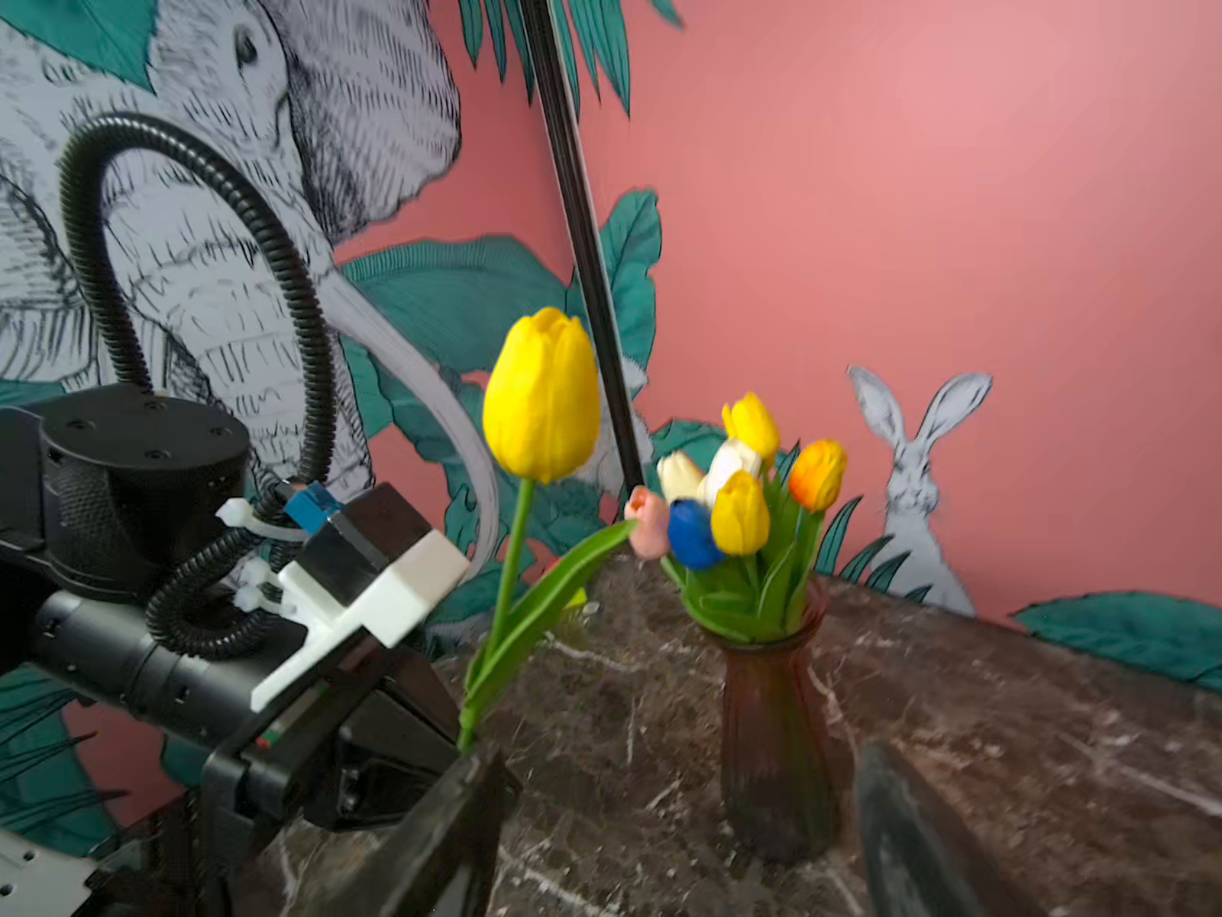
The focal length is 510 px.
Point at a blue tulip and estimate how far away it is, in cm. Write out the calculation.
Position in the image: (690, 529)
Endpoints: (678, 499), (704, 569)
Apparent size = √((704 - 678)² + (569 - 499)²) = 75 px
Physical size ≈ 4.2 cm
Distance from the camera = focal length × physical size / apparent size = 510 × 4.2 / 75 = 28.6 cm
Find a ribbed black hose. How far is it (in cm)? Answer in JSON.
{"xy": [119, 131], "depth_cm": 15.2}
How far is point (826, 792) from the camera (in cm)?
40.9
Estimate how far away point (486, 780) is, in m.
0.084
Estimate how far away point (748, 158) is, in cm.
66.6
